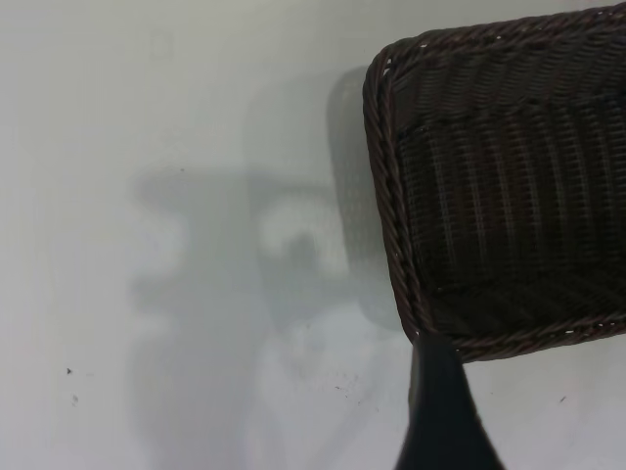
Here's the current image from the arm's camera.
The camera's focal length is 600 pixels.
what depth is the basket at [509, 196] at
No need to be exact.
Roughly 46 centimeters from the viewpoint.
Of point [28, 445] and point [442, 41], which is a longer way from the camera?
My answer is point [28, 445].
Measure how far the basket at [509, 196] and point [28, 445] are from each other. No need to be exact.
40 centimeters or so.
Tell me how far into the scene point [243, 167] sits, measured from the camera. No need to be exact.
45 centimeters.
